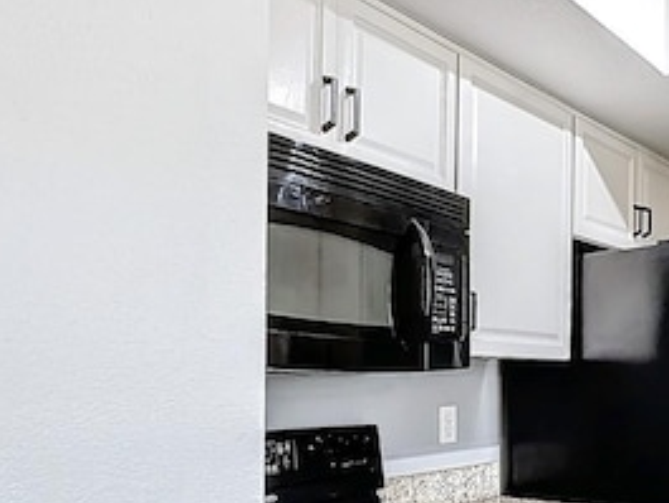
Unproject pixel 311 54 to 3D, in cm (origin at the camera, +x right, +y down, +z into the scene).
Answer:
(-3, -38, 177)

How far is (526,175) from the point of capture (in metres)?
2.26

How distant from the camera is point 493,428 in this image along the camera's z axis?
250 centimetres

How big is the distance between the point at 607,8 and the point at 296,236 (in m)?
0.95

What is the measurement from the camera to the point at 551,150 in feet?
7.74

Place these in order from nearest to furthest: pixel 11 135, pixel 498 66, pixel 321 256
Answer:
pixel 11 135 < pixel 321 256 < pixel 498 66

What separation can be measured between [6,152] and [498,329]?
145 centimetres

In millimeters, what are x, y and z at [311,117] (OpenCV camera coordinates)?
(-32, -259, 1753)

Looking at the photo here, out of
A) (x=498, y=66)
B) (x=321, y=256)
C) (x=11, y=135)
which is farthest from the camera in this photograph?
(x=498, y=66)

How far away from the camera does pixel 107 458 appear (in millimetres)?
909

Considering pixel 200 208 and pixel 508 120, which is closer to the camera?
pixel 200 208

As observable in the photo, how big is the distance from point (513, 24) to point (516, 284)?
654mm

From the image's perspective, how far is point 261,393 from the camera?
1064 mm

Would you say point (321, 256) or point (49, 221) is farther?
point (321, 256)

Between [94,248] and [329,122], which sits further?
[329,122]

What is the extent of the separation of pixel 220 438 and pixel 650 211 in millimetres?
2229

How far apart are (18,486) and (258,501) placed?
294 mm

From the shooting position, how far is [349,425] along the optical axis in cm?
207

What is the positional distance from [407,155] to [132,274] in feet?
3.54

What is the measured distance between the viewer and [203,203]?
40.8 inches

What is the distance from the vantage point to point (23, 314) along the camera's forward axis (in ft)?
2.88

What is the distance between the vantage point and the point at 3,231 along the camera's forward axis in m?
0.88

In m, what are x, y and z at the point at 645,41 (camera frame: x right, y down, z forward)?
(0.79, -0.53, 2.07)
